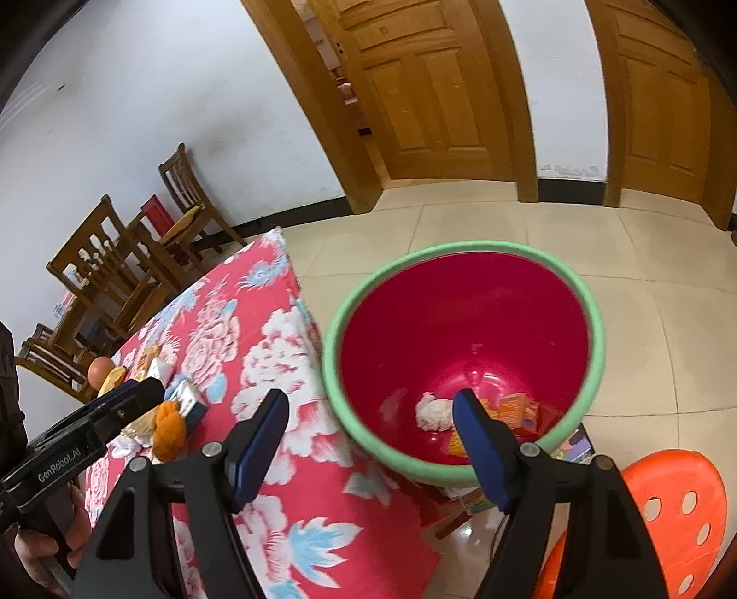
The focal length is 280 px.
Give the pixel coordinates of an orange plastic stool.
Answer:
(668, 507)

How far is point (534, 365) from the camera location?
34.4cm

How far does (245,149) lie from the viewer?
4.334ft

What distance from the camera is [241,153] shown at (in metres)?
1.351

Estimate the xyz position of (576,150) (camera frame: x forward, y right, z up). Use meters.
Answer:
(0.788, 0.878, 0.720)

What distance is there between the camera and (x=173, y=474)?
2.44 inches

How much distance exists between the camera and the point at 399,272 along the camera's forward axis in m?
0.312

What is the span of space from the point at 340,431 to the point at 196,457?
0.148m

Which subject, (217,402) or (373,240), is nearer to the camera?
(217,402)

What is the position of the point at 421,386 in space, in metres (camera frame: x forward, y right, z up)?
(0.434, 0.082, -0.104)

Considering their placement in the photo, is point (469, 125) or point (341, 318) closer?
point (341, 318)

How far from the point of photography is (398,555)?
0.143 metres

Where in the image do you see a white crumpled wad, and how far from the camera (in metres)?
[433,413], 0.391 metres

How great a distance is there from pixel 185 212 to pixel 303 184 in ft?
3.388

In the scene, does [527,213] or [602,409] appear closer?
[602,409]

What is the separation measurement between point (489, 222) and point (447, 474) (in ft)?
3.879

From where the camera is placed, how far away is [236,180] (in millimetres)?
1534

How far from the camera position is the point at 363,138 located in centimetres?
153.9

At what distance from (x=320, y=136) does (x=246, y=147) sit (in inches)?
20.24
